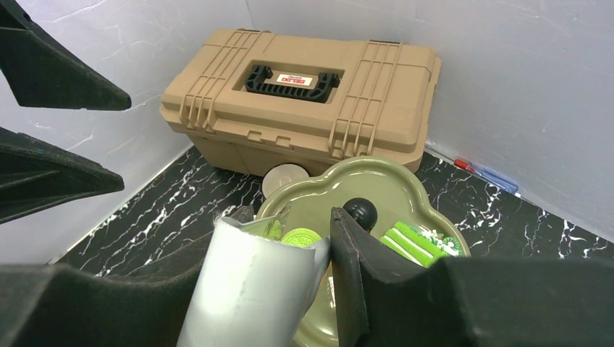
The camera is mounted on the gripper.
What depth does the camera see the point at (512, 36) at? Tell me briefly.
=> 43.6 centimeters from the camera.
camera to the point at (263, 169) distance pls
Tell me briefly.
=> About 62.0 centimeters from the camera.
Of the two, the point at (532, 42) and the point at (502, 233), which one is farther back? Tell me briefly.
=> the point at (502, 233)
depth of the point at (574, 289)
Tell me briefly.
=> Its depth is about 3.2 centimeters.
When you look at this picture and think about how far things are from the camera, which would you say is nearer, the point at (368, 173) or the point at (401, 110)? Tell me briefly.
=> The point at (368, 173) is the nearer one.
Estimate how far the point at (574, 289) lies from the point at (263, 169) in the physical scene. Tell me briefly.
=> 60.0 centimeters or so.
